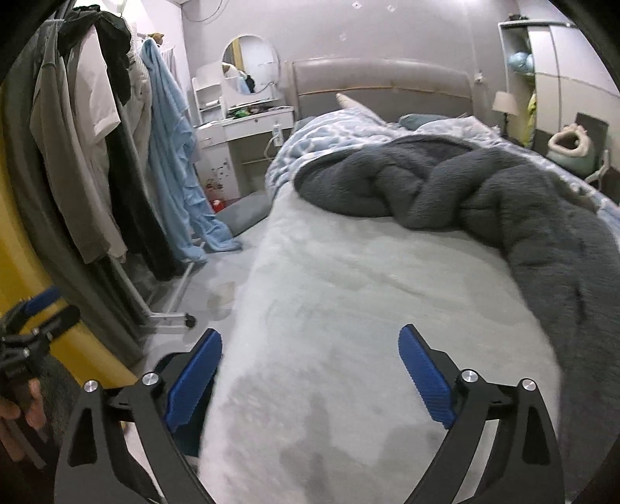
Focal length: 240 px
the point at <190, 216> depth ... 119.7 centimeters
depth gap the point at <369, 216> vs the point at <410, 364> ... 35.8 centimeters
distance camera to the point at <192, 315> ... 90.7 centimeters
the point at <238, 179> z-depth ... 166.5 centimeters
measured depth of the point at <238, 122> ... 136.1 centimeters
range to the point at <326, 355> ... 22.9 centimeters
